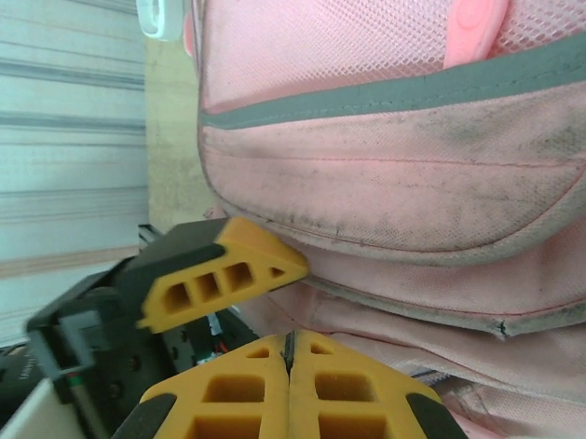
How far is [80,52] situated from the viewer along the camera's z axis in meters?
0.560

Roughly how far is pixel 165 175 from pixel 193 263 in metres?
0.456

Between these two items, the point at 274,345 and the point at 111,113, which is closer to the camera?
the point at 274,345

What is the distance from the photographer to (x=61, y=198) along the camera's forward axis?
0.589 metres

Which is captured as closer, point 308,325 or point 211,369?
point 211,369

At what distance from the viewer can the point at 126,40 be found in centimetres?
59.3

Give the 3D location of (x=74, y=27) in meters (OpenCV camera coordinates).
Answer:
(-0.332, -0.293, 0.549)

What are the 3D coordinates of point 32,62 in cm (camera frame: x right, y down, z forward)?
(-38.3, -23.0, 52.9)

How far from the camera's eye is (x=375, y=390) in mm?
65

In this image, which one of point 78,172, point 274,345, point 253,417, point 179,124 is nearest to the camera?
point 253,417

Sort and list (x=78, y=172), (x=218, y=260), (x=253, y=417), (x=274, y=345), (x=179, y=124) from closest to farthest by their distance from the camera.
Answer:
(x=253, y=417)
(x=274, y=345)
(x=218, y=260)
(x=179, y=124)
(x=78, y=172)

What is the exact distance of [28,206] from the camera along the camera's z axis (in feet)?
1.853

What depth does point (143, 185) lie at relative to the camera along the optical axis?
65.9 cm

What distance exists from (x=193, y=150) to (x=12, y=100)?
1.010ft

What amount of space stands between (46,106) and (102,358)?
1.880 feet

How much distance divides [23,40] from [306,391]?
66.3 centimetres

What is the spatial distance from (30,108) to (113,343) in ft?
1.882

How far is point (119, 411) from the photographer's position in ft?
0.408

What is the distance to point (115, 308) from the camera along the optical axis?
0.396 ft

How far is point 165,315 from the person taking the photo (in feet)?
0.394

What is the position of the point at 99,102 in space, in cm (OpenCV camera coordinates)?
(-31.6, -19.2, 59.0)

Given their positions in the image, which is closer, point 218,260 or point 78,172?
point 218,260

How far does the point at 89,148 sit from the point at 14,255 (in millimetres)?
205
